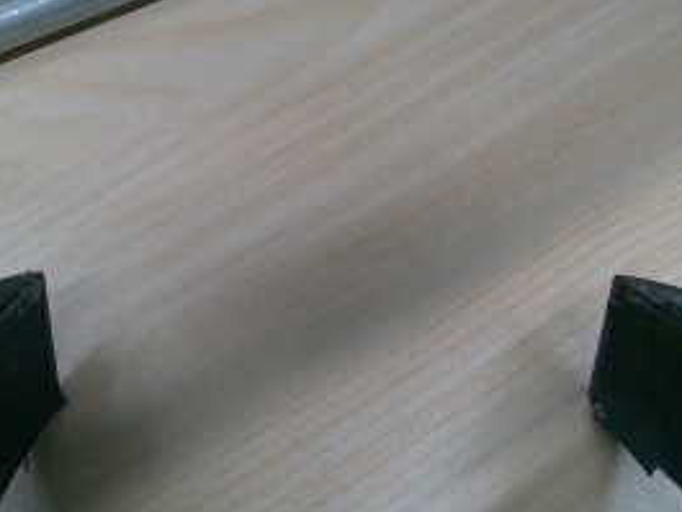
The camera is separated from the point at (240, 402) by 10 centimeters.
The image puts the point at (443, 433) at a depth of 10 centimeters.
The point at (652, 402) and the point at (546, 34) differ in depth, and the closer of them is the point at (652, 402).
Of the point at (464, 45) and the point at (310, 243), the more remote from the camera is the point at (464, 45).
